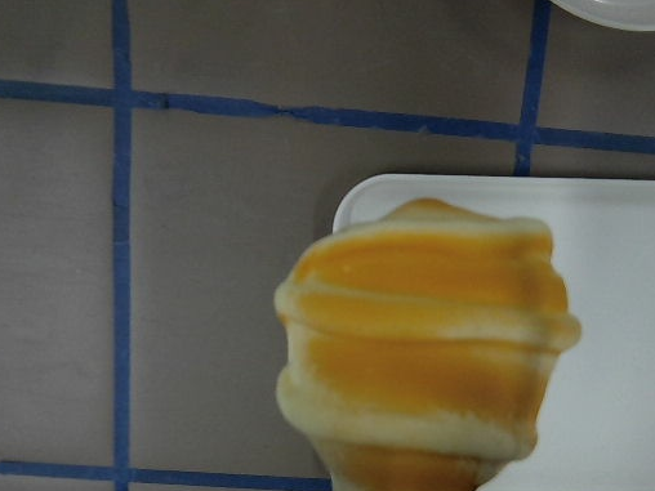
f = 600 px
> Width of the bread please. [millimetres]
approx. 58mm
